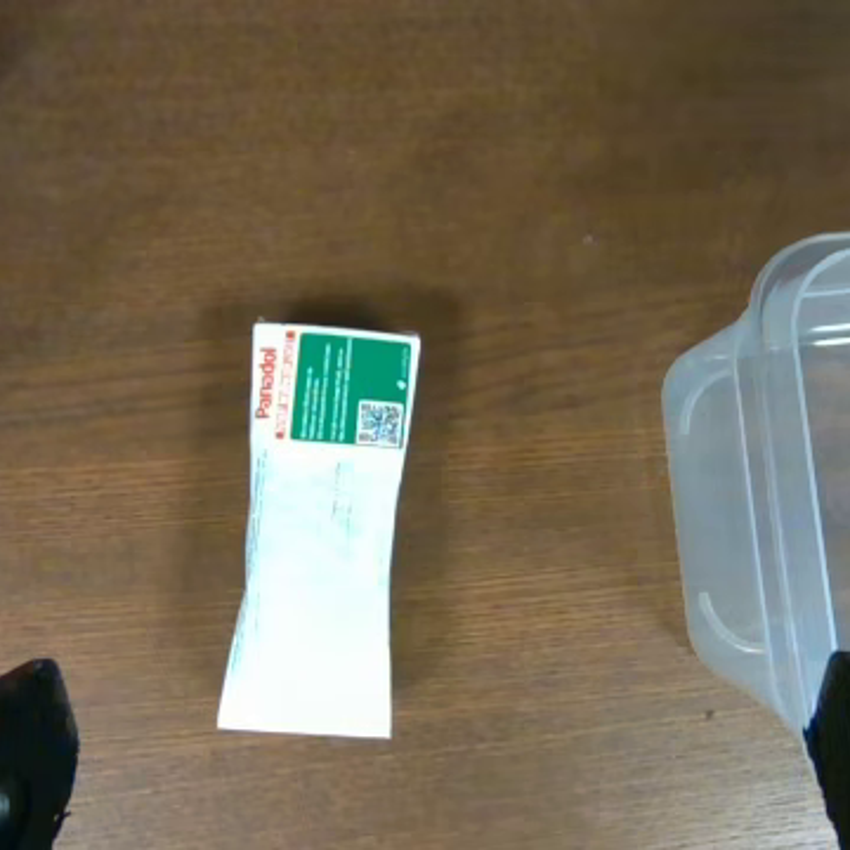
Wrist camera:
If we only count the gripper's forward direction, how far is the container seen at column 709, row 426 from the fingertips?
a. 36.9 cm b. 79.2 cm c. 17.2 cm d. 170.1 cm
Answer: c
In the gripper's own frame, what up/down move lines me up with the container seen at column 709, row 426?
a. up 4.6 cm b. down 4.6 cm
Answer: b
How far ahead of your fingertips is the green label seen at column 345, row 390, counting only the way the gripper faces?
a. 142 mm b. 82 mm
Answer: a
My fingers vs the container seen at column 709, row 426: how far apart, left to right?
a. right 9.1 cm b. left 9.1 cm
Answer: a
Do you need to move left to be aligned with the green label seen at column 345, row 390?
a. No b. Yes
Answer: b
